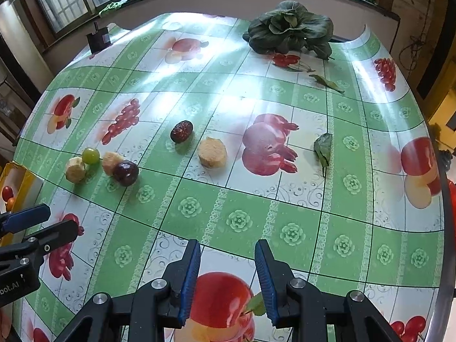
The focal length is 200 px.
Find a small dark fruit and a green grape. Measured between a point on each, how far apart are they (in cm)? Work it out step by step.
Small dark fruit: at (182, 131), depth ≈ 21.1 cm
Green grape: at (90, 154), depth ≈ 21.6 cm
Gap across the image ≈ 13.1 cm
Depth gap = 21.6 - 21.1 = 0.5 cm
Total distance = sqrt(gap across the image^2 + depth gap^2) = sqrt(13.1^2 + 0.5^2) = 13.1 cm
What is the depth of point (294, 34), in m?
0.248
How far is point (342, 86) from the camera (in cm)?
24.7
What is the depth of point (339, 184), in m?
0.182
